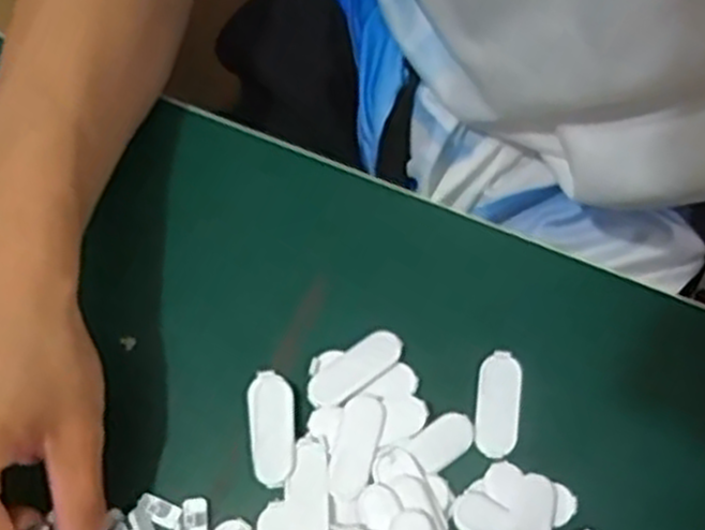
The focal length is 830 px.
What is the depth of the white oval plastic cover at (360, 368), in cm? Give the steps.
Edges: (309, 401), (398, 338)
True size ≈ 5.2 cm
Size in pixels = √((398 − 309)² + (401 − 338)²) = 109 px
Depth = focal length × true size / size in pixels = 830 × 5.2 / 109 = 39.6 cm
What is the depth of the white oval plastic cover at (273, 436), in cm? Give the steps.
Edges: (268, 371), (276, 488)
True size ≈ 5.4 cm
Size in pixels = √((276 − 268)² + (488 − 371)²) = 117 px
Depth = focal length × true size / size in pixels = 830 × 5.4 / 117 = 38.3 cm
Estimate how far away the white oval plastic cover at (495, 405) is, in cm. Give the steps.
Edges: (502, 351), (493, 459)
True size ≈ 5.1 cm
Size in pixels = √((502 − 493)² + (459 − 351)²) = 108 px
Depth = focal length × true size / size in pixels = 830 × 5.1 / 108 = 39.2 cm
